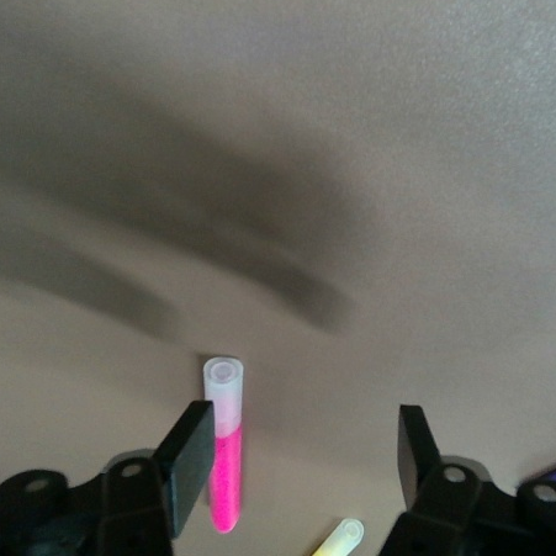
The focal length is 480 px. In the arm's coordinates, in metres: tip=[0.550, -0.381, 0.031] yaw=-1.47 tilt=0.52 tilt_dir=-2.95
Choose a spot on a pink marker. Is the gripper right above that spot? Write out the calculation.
Pink marker: pixel (224, 464)
Spot straight below the gripper: (304, 362)
Gap right in the picture ~ -0.040 m
Gap up in the picture ~ -0.058 m
Picture right, in the arm's axes = (cos(yaw), sin(yaw)) = (cos(-1.47), sin(-1.47)) = (0.101, -0.995)
Picture up, in the arm's axes = (-sin(yaw), cos(yaw)) = (0.995, 0.101)
Move = gap right * picture right + gap up * picture up = -0.040 * (0.101, -0.995) + (-0.058) * (0.995, 0.101) = (-0.062, 0.034) m
New position = tip + move = (0.550, -0.381) + (-0.062, 0.034) = (0.488, -0.347) m
Distance to move = sqrt((-0.062)**2 + 0.034**2) = 0.071 m
Lined up (within 0.02 m)? 0.071 >= 0.02, so no
